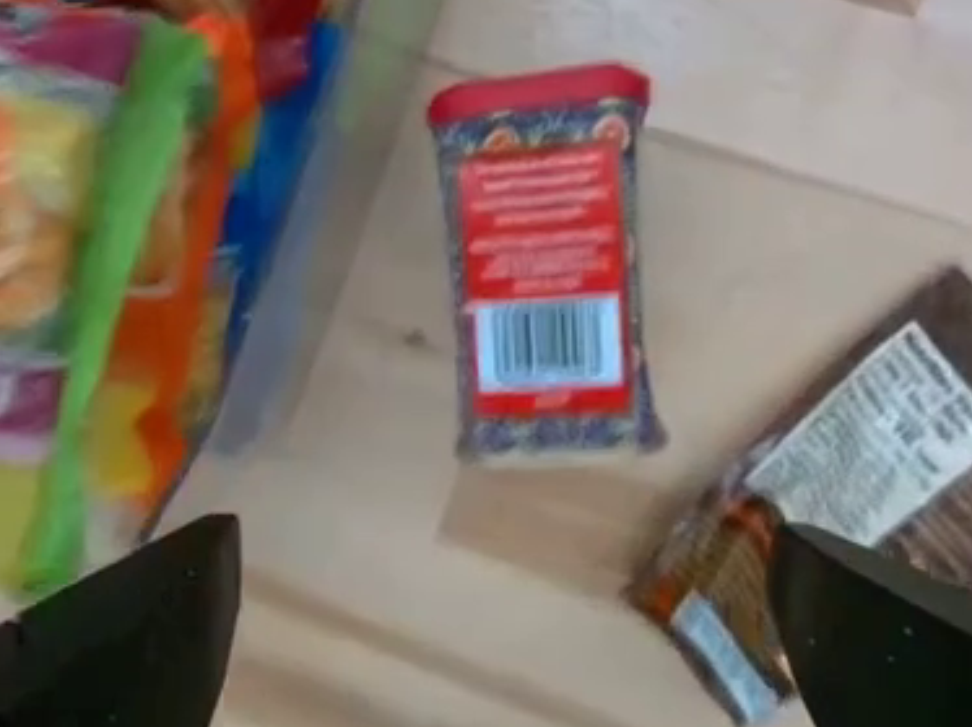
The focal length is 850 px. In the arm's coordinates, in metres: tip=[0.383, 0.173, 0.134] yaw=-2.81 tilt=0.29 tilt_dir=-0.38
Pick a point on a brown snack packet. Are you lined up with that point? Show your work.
Brown snack packet: at (931, 455)
Where the gripper would land: (558, 440)
Gap right in the picture: about 0.095 m
Gap up in the picture: about -0.014 m
Picture right, in the arm's axes = (cos(yaw), sin(yaw)) = (cos(-2.81), sin(-2.81)) = (-0.946, -0.326)
Picture up, in the arm's axes = (-sin(yaw), cos(yaw)) = (0.326, -0.946)
Move = gap right * picture right + gap up * picture up = 0.095 * (-0.946, -0.326) + (-0.014) * (0.326, -0.946) = (-0.094, -0.018) m
Goal = tip + move = (0.383, 0.173) + (-0.094, -0.018) = (0.289, 0.155) m
Distance to move = sqrt((-0.094)^2 + (-0.018)^2) = 0.096 m
Lined up (within 0.02 m)? 0.096 >= 0.02, so no
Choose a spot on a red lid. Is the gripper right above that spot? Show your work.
Red lid: at (583, 84)
Where the gripper would land: (558, 440)
Gap right in the picture: about 0.003 m
Gap up in the picture: about 0.073 m
Picture right, in the arm's axes = (cos(yaw), sin(yaw)) = (cos(-2.81), sin(-2.81)) = (-0.946, -0.326)
Picture up, in the arm's axes = (-sin(yaw), cos(yaw)) = (0.326, -0.946)
Move = gap right * picture right + gap up * picture up = 0.003 * (-0.946, -0.326) + 0.073 * (0.326, -0.946) = (0.021, -0.070) m
Goal = tip + move = (0.383, 0.173) + (0.021, -0.070) = (0.404, 0.103) m
Distance to move = sqrt(0.021^2 + (-0.070)^2) = 0.073 m
Lined up (within 0.02 m)? 0.073 >= 0.02, so no
